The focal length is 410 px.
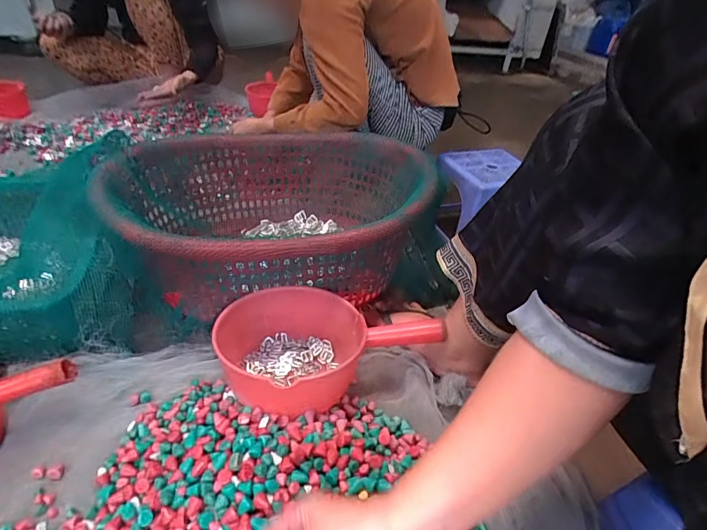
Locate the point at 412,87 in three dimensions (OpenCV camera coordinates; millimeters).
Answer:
(143, -430, 994)

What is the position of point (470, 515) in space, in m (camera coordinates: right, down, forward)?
(0.086, 0.185, 0.303)

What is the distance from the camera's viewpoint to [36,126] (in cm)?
114.5

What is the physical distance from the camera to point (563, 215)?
25.4cm

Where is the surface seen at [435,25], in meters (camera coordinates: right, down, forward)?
(0.183, -0.539, 0.921)

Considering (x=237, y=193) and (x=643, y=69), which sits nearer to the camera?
(x=643, y=69)

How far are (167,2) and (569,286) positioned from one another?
1.310 metres

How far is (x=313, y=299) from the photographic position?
60.6cm

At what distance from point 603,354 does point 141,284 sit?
0.563 metres

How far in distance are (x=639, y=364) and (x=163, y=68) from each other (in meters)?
1.617

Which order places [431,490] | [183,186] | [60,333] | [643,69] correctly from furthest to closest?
[183,186]
[60,333]
[431,490]
[643,69]

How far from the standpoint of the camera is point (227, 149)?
80.2 centimetres

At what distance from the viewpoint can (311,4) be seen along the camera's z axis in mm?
627

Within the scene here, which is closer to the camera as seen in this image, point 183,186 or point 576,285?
point 576,285

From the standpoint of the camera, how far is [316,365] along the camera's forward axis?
60.1 centimetres

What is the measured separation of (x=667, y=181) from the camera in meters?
0.199

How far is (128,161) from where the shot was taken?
675mm

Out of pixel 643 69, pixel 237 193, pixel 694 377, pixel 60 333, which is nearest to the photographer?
pixel 694 377

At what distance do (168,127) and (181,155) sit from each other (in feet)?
2.102

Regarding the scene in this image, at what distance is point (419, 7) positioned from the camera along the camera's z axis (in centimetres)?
89.0

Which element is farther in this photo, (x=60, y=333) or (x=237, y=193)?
(x=237, y=193)

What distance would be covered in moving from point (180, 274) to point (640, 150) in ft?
1.745
